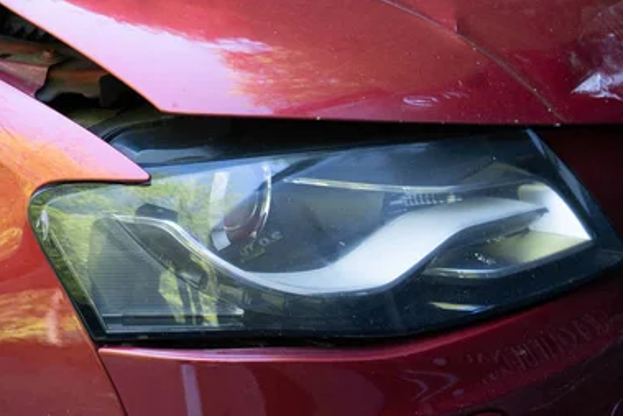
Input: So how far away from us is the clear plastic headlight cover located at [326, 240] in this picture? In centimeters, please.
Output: 147.1
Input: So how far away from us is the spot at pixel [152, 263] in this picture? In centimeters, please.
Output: 145.6
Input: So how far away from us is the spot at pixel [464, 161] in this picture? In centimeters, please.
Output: 150.7
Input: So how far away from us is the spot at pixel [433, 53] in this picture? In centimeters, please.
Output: 151.4
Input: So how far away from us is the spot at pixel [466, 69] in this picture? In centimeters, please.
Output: 150.7
